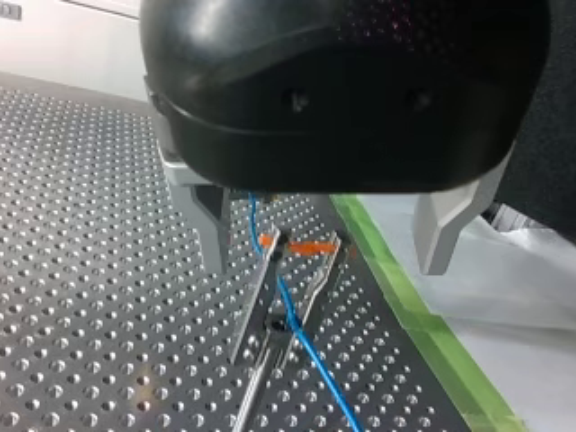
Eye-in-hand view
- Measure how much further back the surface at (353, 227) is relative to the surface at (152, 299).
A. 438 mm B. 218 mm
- B
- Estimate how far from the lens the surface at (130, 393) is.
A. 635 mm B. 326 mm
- B
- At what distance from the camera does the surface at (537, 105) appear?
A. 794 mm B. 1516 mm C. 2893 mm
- A
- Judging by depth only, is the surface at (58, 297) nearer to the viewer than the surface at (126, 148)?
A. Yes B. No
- A
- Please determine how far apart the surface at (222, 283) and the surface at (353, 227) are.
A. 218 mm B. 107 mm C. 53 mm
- A
